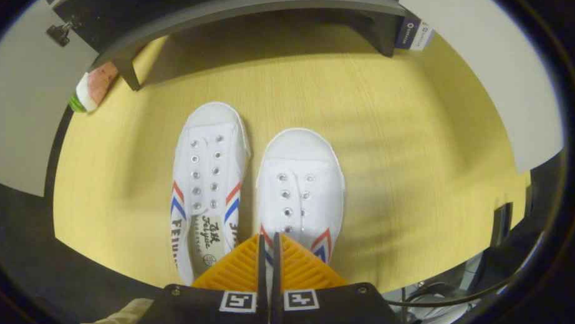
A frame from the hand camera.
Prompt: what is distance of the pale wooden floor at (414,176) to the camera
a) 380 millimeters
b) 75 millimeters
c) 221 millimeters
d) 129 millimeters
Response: c

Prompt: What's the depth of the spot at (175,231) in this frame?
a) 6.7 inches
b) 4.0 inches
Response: a

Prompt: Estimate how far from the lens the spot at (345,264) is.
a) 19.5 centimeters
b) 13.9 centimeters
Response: a

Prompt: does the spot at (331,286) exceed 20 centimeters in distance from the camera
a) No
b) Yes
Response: a

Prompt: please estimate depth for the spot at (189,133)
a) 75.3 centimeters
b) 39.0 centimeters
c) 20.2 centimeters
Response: c

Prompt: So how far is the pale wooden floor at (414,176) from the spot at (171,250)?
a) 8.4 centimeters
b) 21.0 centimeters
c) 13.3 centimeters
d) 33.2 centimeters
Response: d

